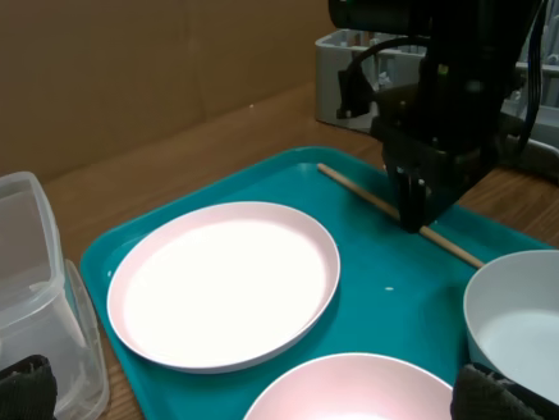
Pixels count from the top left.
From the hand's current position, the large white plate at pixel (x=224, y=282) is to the left.
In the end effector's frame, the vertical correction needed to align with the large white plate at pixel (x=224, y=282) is 4.6 inches down.
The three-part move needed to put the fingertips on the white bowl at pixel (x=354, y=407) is 2.2 inches to the right, 4.5 inches down and 3.6 inches forward.
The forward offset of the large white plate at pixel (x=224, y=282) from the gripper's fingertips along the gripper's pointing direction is 8.7 inches.
